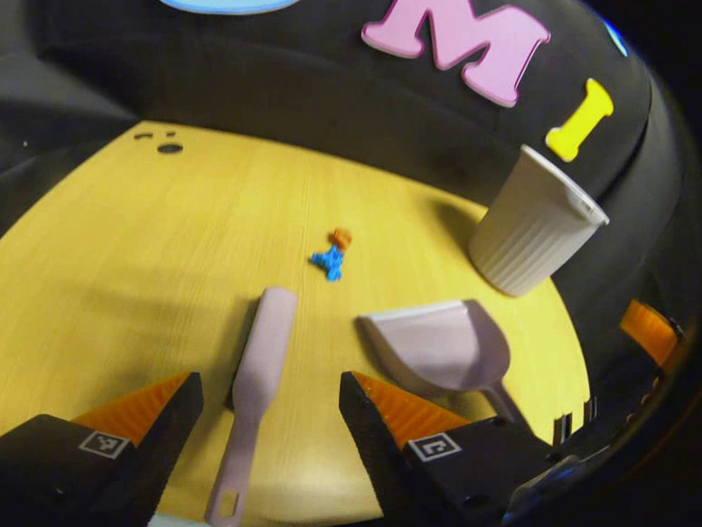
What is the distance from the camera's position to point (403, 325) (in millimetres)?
365

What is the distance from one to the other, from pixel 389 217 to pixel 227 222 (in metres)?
0.30

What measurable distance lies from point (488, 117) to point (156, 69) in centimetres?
73.5

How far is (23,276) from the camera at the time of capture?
0.17 metres

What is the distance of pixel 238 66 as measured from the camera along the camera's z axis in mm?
402

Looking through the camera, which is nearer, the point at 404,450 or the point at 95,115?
the point at 404,450

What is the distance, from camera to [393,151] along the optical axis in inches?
24.70

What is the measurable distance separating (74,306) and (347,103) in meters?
0.61

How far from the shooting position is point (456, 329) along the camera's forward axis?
404mm

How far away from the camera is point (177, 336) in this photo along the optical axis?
23.8 cm

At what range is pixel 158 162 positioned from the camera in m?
0.40

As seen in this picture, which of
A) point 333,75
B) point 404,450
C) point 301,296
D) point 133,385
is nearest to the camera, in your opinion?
point 404,450

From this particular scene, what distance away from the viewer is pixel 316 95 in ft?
1.61

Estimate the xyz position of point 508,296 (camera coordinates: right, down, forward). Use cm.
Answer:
(33.6, 7.8, 54.0)

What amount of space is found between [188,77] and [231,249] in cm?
44.0

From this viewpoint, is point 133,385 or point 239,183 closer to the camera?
point 133,385

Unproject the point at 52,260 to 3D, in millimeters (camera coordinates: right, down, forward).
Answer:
(-341, 2, 202)

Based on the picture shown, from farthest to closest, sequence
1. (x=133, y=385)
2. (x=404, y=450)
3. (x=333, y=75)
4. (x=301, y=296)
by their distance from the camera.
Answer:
1. (x=333, y=75)
2. (x=301, y=296)
3. (x=133, y=385)
4. (x=404, y=450)

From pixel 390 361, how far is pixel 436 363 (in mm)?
83

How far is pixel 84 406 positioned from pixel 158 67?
65.9 centimetres

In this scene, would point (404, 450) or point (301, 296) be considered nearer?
point (404, 450)

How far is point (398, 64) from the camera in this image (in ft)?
1.41

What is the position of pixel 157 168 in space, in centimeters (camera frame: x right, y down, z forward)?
(-32.0, -18.7, 38.6)
